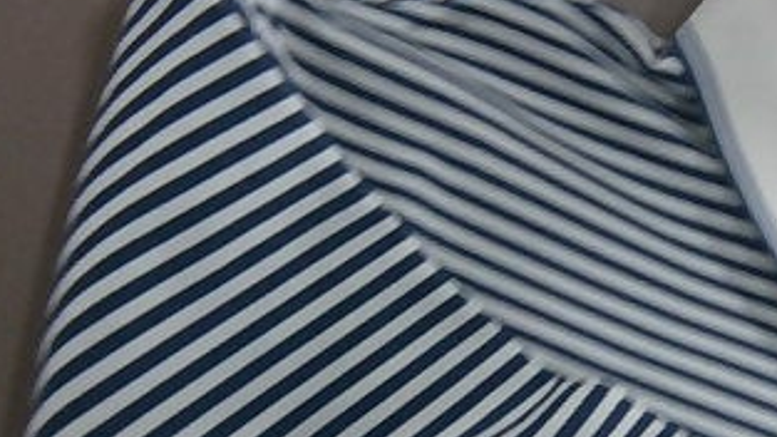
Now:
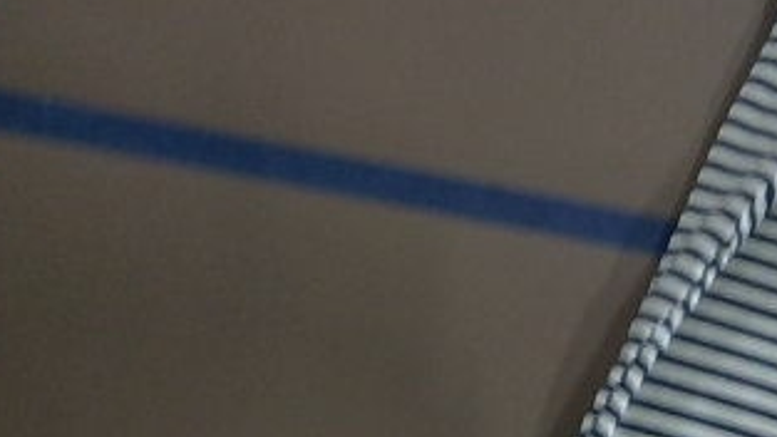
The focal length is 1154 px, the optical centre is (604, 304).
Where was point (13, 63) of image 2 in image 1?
out of view
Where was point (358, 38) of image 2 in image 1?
out of view
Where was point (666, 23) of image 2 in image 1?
out of view
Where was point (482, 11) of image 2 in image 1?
out of view
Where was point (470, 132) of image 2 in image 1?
out of view
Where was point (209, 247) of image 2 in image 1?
out of view
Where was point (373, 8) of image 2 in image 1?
out of view
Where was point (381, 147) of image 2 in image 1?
out of view
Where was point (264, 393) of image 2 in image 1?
out of view
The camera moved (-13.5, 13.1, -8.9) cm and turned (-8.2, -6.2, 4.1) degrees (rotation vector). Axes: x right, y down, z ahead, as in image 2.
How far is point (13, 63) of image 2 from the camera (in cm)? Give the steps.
Same point in image 1: out of view, so can't triangulate
Depth by eye ≈ 25.7 cm
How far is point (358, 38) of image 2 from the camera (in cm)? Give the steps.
Same point in image 1: out of view, so can't triangulate
Depth by eye ≈ 27.6 cm
